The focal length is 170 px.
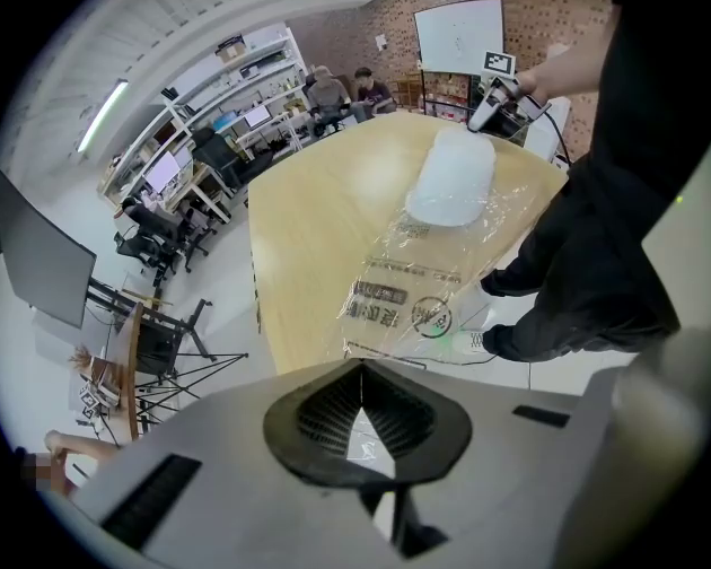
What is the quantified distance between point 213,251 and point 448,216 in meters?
2.429

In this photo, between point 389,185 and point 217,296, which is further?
point 217,296

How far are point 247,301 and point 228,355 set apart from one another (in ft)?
1.436

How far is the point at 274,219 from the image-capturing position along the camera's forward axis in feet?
0.966

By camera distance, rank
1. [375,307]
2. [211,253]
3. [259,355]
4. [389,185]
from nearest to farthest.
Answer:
[375,307]
[389,185]
[259,355]
[211,253]

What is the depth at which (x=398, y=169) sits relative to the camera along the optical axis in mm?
270

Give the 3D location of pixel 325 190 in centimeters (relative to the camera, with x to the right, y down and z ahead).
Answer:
(-5.7, -17.9, 29.5)

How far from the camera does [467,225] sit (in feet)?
0.610

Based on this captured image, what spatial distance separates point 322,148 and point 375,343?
53.0cm

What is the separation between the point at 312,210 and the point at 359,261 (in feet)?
0.482

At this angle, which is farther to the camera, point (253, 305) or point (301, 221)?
point (253, 305)

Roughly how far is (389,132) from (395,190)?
0.284 m

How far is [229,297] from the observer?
131.8cm

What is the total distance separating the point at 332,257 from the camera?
21.5 cm

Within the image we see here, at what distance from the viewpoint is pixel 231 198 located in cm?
229.4

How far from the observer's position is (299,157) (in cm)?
42.1

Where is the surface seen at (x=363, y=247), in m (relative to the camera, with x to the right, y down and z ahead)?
(0.011, -0.046, 0.210)

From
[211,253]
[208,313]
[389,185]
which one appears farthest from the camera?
[211,253]

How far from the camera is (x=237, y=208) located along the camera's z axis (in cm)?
202.7

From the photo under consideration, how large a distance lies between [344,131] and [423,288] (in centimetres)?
58.4

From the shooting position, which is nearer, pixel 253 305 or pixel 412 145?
pixel 412 145

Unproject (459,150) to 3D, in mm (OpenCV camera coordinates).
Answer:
(205, -262, 247)

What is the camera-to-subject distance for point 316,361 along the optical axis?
16.1 cm
